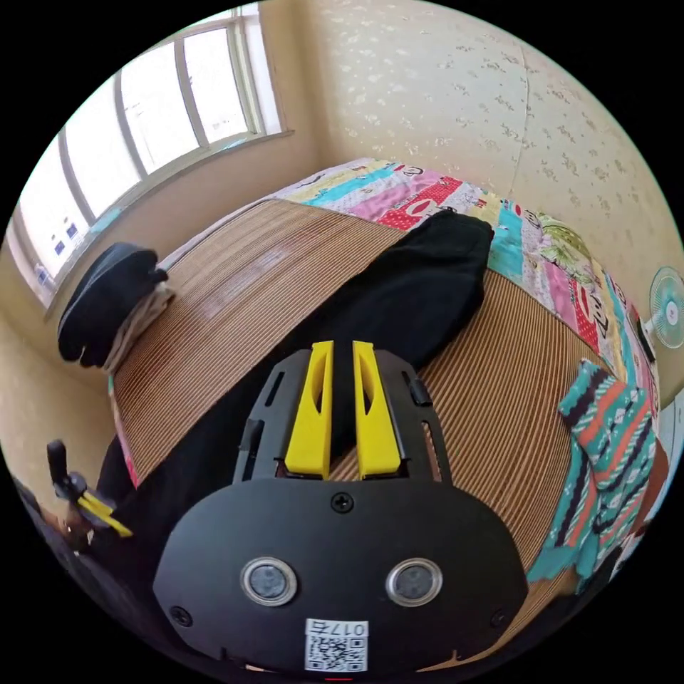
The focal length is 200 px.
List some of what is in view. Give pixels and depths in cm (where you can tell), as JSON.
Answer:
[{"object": "window", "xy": [142, 142]}, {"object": "teal patterned garment", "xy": [605, 442]}, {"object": "pants", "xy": [420, 286], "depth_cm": 34.2}, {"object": "fan", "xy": [670, 314]}]

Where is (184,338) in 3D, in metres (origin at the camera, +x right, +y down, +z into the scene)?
(-0.356, -0.022, 0.378)

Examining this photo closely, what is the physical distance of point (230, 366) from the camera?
12.85 inches

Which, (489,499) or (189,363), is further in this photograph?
(189,363)

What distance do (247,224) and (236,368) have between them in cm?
58.7

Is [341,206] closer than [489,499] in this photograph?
No

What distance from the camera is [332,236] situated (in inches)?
19.31

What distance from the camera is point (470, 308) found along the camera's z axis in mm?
298

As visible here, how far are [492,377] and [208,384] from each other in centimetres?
48.8

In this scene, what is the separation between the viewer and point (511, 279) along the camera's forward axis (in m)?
0.360

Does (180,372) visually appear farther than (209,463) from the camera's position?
Yes

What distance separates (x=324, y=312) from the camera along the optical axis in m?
0.350

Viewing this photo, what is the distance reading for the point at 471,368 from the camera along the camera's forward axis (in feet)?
0.898

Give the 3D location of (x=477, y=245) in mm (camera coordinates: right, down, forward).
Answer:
(334, -248, 374)

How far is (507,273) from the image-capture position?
37.0cm

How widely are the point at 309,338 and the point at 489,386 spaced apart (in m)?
0.302

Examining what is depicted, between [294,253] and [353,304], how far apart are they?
24.7 centimetres

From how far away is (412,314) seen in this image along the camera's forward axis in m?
0.313
